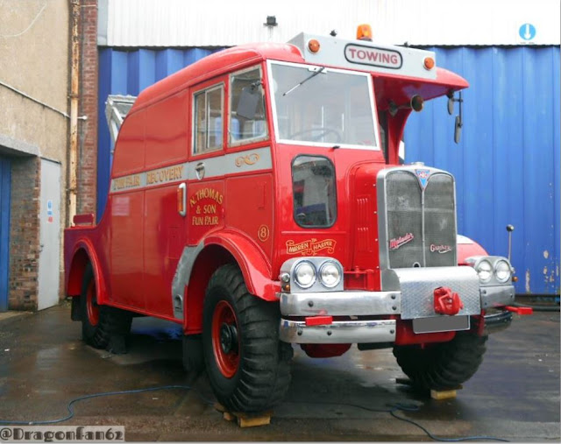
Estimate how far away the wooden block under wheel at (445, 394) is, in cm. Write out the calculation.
Edge pixels: (430, 395), (456, 395)
Real size ≈ 25.2 cm
Apparent size = 456 − 430 = 26 px
Focal length ≈ 600 px
Distance from the camera = focal length × real size ÷ apparent size = 600 × 25.2 ÷ 26 = 581.5 cm
